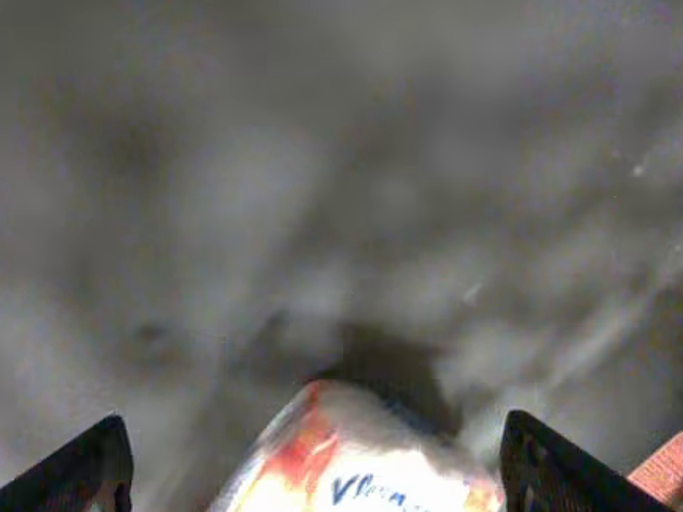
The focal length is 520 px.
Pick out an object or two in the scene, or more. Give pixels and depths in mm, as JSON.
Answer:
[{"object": "orange-white packet", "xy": [350, 481], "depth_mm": 116}]

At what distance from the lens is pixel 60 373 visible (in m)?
0.12

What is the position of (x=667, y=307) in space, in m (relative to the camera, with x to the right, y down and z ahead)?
(0.091, 0.014, 0.146)

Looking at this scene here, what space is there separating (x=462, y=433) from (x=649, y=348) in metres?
0.06

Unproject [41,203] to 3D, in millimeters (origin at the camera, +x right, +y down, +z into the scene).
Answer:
(-63, -11, 105)

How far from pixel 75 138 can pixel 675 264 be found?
0.498 feet

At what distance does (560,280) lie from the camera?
0.14 m

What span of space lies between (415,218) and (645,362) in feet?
0.28

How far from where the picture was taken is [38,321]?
11.4cm

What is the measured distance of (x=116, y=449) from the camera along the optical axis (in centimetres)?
8.7

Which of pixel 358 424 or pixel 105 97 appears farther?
pixel 358 424

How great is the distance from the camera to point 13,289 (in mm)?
110

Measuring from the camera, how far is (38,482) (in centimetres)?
6.6

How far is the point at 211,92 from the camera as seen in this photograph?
10.4cm

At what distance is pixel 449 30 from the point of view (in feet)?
0.36

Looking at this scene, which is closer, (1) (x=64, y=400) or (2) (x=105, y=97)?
(2) (x=105, y=97)
